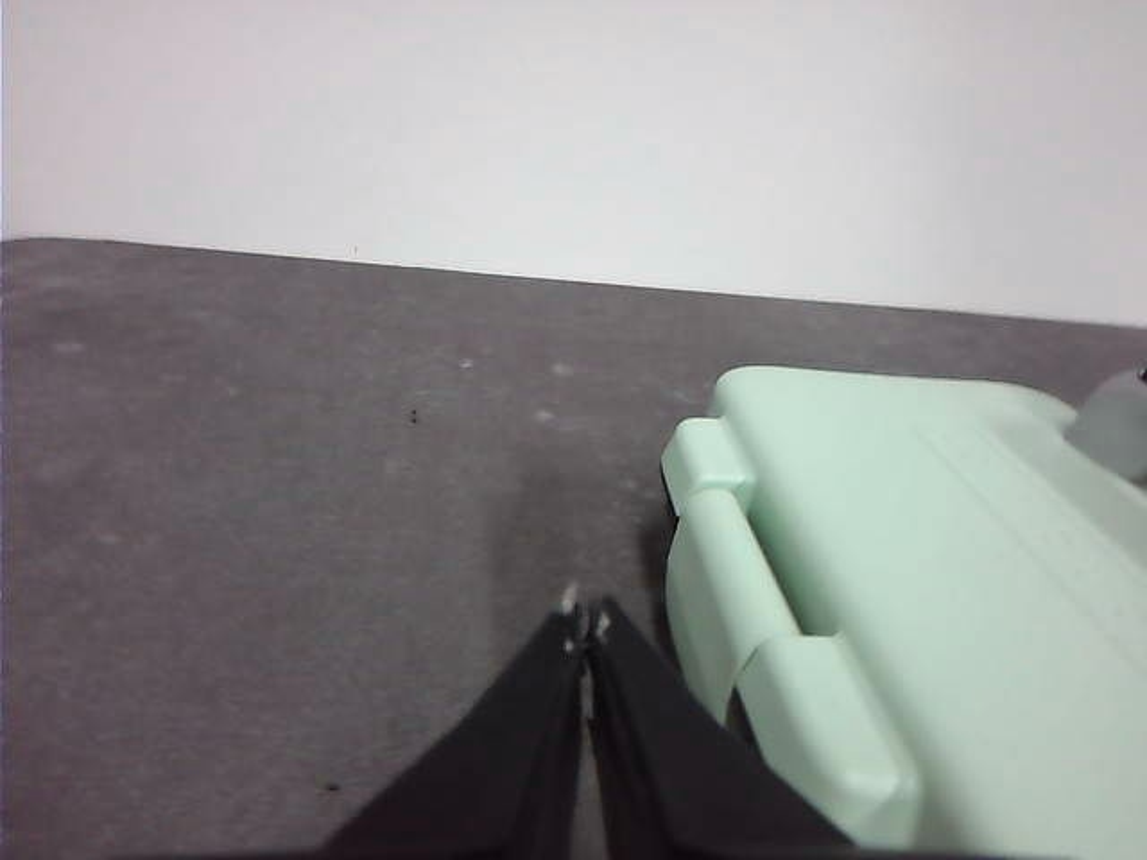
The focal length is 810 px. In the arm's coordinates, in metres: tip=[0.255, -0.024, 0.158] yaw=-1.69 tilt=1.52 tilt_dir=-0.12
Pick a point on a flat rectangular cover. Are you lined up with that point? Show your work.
Flat rectangular cover: pixel (934, 574)
Spot straight below the gripper: below the image
Error right in the image ~ 0.104 m
Error up in the image ~ 0.088 m
Image right, in the arm's axes = (cos(yaw), sin(yaw)) = (cos(-1.69), sin(-1.69)) = (-0.119, -0.993)
Image up, in the arm's axes = (-sin(yaw), cos(yaw)) = (0.993, -0.119)
Move = error right * image right + error up * image up = 0.104 * (-0.119, -0.993) + 0.088 * (0.993, -0.119) = (0.075, -0.114) m
Goal = tip + move = (0.255, -0.024) + (0.075, -0.114) = (0.330, -0.138) m
Distance to move = sqrt(0.075**2 + (-0.114)**2) = 0.136 m
Lined up (within 0.02 m)? 0.136 >= 0.02, so no
